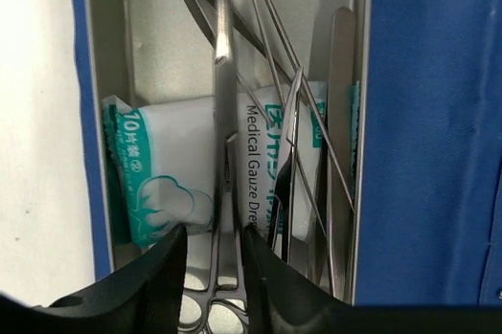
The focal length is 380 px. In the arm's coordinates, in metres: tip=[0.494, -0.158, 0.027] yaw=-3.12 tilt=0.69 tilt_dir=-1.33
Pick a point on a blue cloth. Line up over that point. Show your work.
Blue cloth: pixel (448, 220)
Where the gripper would land: (214, 233)
Error right in the image ~ 0.090 m
Error up in the image ~ 0.007 m
Image right, in the arm's axes = (cos(yaw), sin(yaw)) = (cos(-3.12), sin(-3.12)) = (-1.000, -0.022)
Image up, in the arm's axes = (-sin(yaw), cos(yaw)) = (0.022, -1.000)
Move = error right * image right + error up * image up = 0.090 * (-1.000, -0.022) + 0.007 * (0.022, -1.000) = (-0.090, -0.009) m
New position = tip + move = (0.494, -0.158) + (-0.090, -0.009) = (0.404, -0.167) m
Distance to move = sqrt((-0.090)**2 + (-0.009)**2) = 0.090 m
Lined up to begin with (within 0.02 m)? 0.090 >= 0.02, so no
